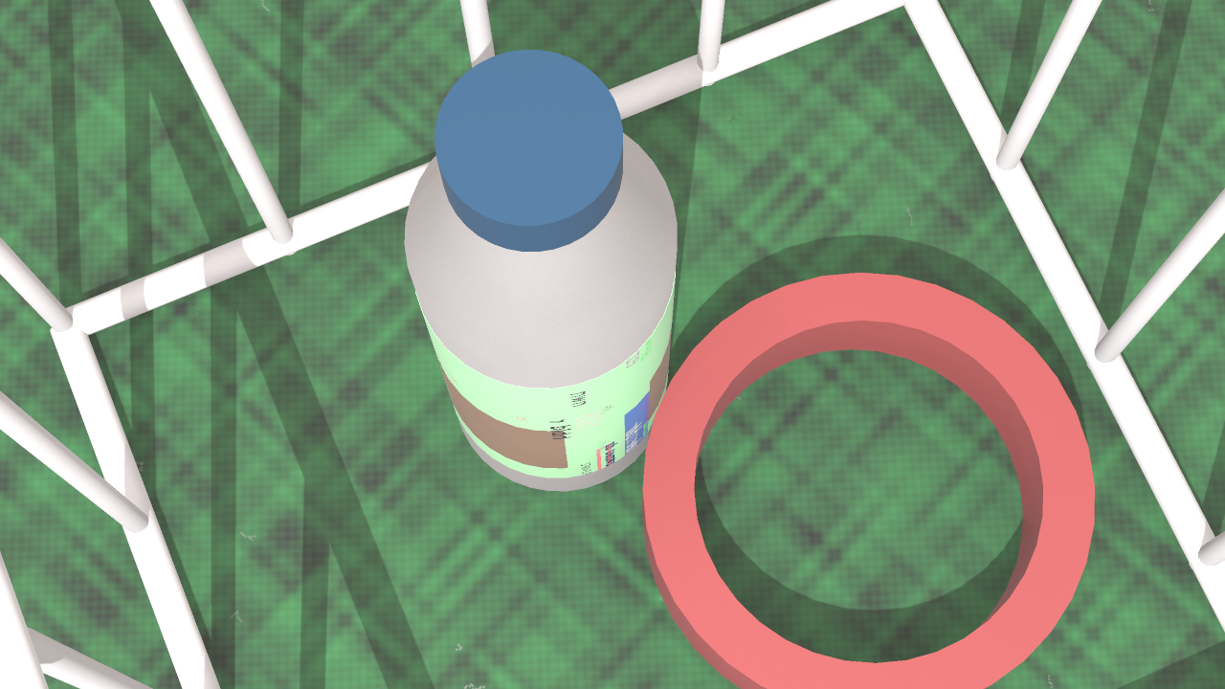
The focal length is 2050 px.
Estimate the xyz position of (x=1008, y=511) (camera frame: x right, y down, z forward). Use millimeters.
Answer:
(91, 38, 470)

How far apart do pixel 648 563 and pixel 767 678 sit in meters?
0.045

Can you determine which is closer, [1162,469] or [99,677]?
[99,677]

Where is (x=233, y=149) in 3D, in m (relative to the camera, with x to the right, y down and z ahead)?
(-0.078, -0.040, 0.421)

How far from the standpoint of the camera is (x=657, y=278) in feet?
1.200

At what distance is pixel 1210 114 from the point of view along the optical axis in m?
0.496

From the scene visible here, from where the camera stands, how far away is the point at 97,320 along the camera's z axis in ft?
1.559

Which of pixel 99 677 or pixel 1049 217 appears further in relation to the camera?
pixel 1049 217

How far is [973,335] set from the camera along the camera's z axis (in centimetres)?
45.6

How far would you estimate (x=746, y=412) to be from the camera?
47.6 centimetres

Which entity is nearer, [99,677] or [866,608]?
[99,677]

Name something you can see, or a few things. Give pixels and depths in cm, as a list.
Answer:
- bottle (545, 271): 34.4 cm

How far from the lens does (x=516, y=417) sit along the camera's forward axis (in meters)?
0.406

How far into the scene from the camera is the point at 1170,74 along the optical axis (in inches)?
19.63

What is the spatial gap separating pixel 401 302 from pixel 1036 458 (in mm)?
151

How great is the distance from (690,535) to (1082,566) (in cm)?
8.5

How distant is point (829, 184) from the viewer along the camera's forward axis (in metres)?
0.492

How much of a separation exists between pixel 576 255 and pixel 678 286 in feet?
0.471
